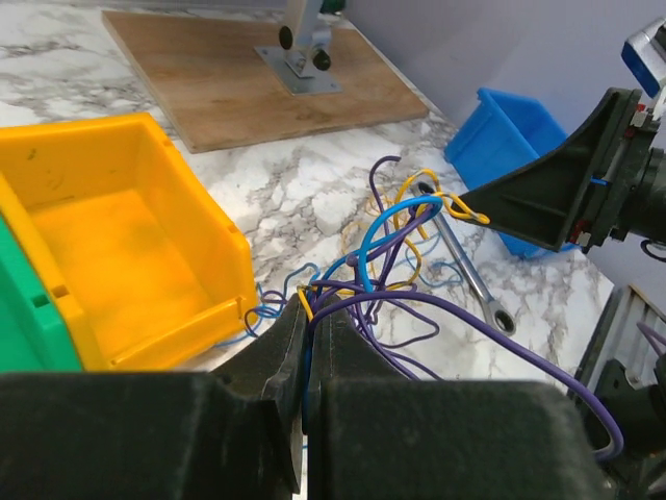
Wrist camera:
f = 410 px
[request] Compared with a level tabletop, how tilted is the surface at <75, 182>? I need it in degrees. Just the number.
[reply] 90
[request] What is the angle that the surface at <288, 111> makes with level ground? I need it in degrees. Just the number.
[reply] 2
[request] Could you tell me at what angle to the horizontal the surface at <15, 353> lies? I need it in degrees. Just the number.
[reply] 2
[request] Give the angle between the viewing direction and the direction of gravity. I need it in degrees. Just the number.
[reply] 44
